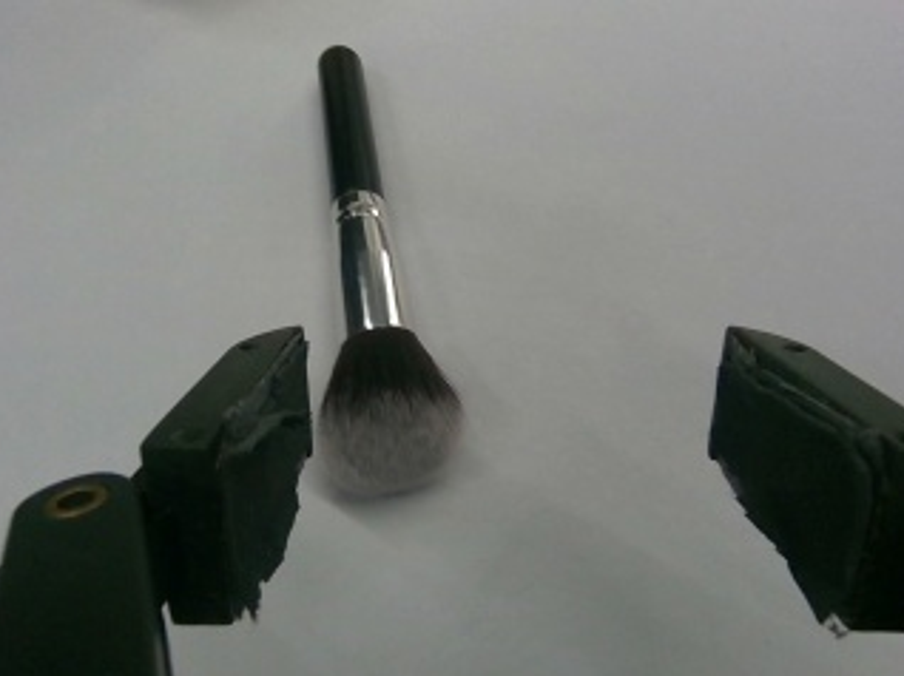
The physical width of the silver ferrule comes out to 15 mm.
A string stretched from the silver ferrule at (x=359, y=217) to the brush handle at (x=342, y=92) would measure 58 mm.
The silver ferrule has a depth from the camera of 184 mm.
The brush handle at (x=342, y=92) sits 213 mm from the camera.
